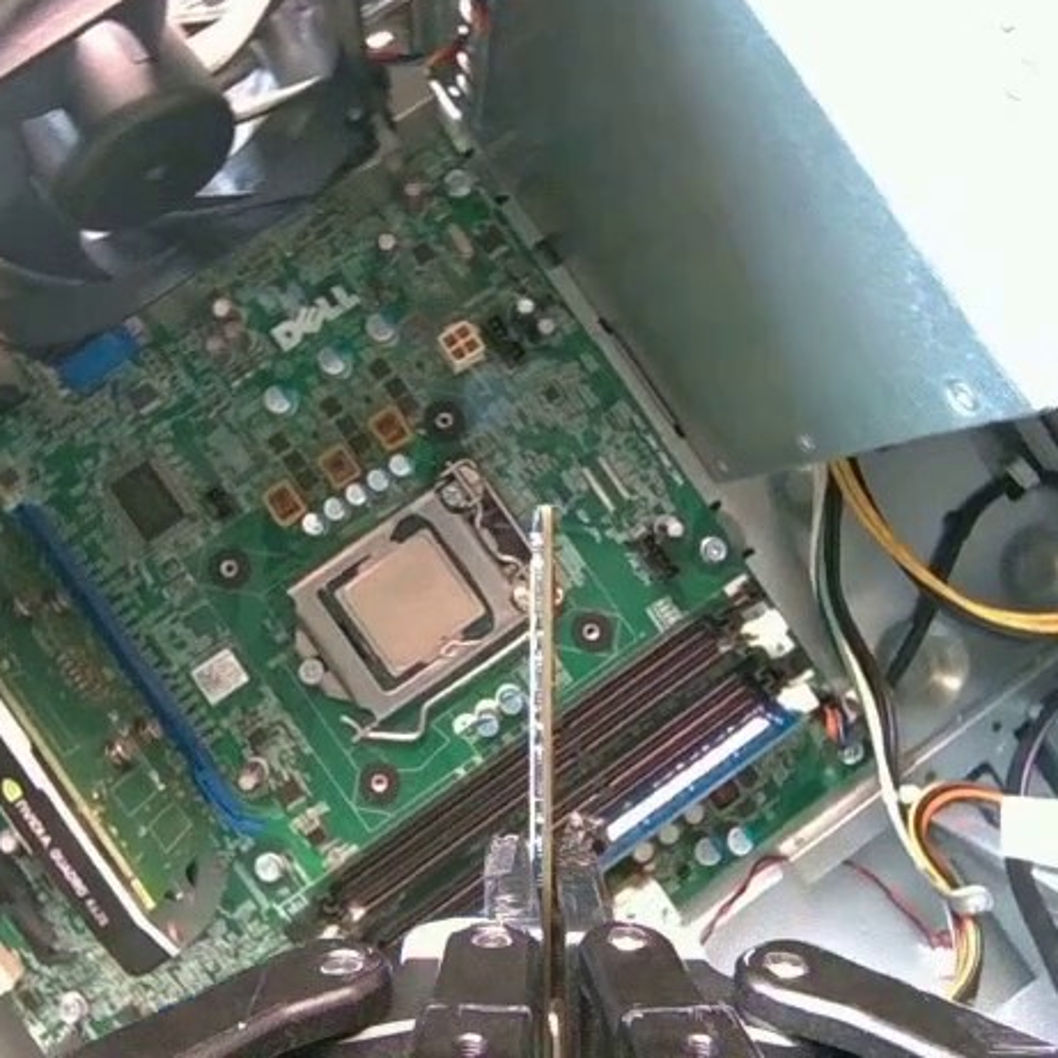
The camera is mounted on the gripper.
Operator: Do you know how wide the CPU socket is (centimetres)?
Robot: 6.7
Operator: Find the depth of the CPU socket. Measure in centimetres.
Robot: 25.9
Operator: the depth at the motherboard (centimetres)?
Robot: 26.0
